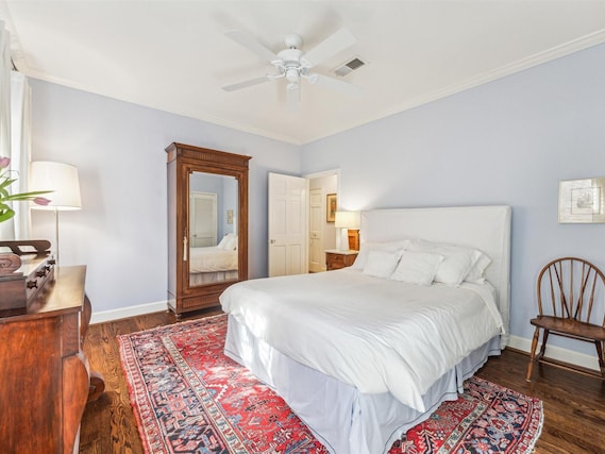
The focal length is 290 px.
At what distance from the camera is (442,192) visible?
134 inches

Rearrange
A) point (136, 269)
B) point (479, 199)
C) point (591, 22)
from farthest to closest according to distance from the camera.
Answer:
point (136, 269)
point (479, 199)
point (591, 22)

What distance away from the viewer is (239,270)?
4.23 metres

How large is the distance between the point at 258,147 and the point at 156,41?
2478mm

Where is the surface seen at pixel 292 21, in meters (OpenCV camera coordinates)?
(-0.08, -1.60, 2.26)

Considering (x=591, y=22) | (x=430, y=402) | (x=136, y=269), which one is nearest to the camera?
(x=430, y=402)

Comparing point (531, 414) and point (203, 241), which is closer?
point (531, 414)

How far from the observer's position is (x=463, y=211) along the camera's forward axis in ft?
10.1

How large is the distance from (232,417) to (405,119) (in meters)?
3.72

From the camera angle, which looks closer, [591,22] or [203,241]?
[591,22]

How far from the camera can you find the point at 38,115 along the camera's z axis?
3.09 metres

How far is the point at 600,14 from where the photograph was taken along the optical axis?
2164 mm

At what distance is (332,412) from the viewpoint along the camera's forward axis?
1.58m

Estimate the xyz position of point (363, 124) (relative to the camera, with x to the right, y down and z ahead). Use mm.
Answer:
(911, -1538, 4357)

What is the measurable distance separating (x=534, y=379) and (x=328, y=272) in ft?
6.43

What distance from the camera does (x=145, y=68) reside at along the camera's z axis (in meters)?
2.95

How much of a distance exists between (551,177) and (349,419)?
274cm

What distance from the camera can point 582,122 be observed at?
2.48 meters

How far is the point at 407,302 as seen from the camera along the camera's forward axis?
83.0 inches

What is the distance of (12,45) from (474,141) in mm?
4543

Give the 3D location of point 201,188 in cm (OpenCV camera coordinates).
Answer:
(-135, -51, 385)

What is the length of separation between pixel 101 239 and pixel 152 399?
2276 millimetres

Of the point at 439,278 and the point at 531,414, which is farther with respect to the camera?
the point at 439,278
